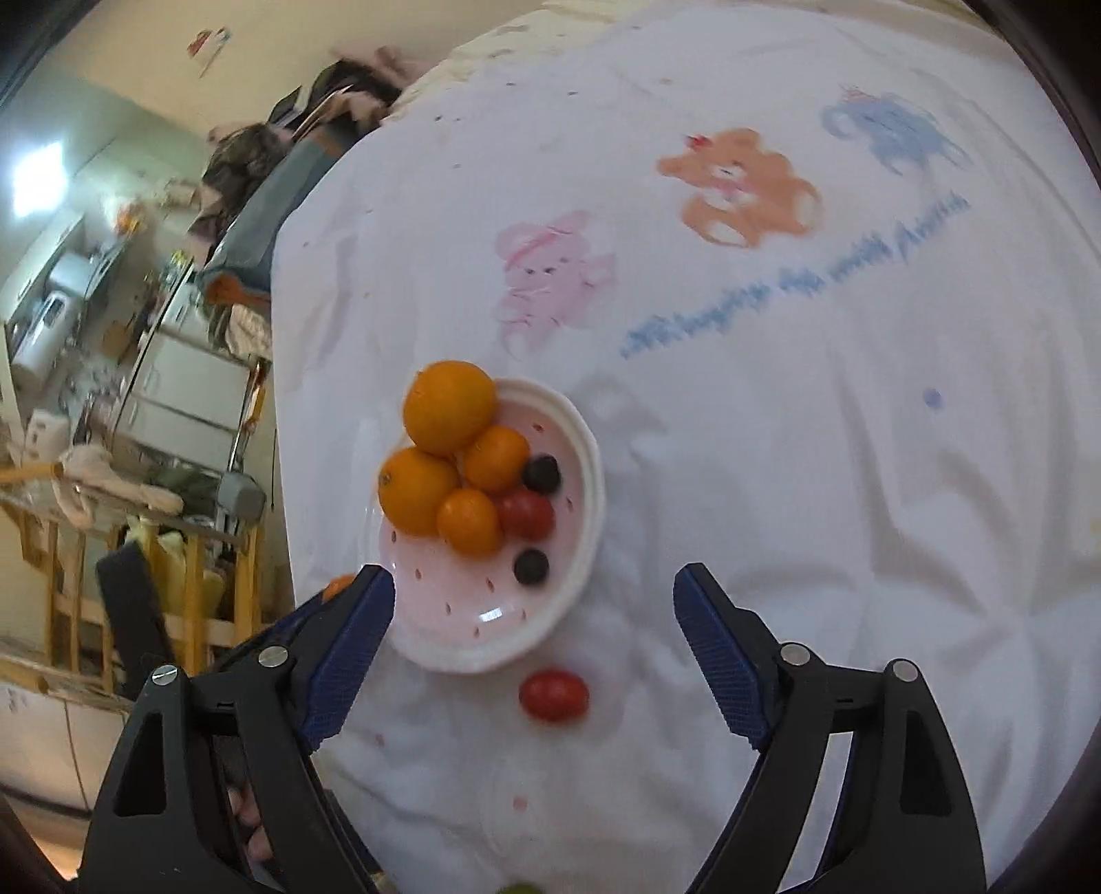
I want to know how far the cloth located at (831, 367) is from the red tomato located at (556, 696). Around 0.220 m.
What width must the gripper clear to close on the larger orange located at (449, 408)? Around 0.063 m.
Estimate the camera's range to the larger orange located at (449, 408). Around 0.254 m.
